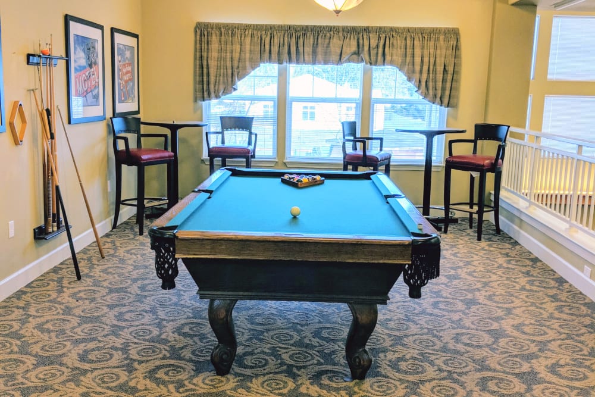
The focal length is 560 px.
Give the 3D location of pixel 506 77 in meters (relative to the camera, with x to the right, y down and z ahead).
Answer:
(2.38, -1.38, 6.37)

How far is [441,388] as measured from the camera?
107 inches

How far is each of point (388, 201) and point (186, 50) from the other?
4.15 metres

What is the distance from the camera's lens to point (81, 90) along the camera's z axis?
16.4 ft

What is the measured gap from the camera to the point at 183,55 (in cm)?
655

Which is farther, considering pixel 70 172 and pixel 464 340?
pixel 70 172

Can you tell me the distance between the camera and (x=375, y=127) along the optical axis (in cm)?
673

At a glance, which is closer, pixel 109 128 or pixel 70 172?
pixel 70 172

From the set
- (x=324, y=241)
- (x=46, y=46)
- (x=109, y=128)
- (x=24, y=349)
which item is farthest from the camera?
(x=109, y=128)

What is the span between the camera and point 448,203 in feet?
19.1

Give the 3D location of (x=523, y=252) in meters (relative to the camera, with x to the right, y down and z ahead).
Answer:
(2.09, 0.50, 5.18)

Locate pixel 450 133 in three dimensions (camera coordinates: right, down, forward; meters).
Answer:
(1.75, -0.74, 6.40)

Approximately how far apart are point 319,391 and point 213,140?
4.57m

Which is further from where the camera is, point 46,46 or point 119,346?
point 46,46

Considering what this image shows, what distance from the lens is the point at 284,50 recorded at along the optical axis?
6.43 m

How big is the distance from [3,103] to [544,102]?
6.44 m

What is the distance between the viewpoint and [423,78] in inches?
254

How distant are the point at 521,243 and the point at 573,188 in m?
1.03

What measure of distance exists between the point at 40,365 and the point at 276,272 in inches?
53.8

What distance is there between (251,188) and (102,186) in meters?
2.51

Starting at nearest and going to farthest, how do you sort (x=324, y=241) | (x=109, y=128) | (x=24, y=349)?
(x=324, y=241), (x=24, y=349), (x=109, y=128)

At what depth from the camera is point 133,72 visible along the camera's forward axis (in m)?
6.26

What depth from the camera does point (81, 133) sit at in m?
5.03
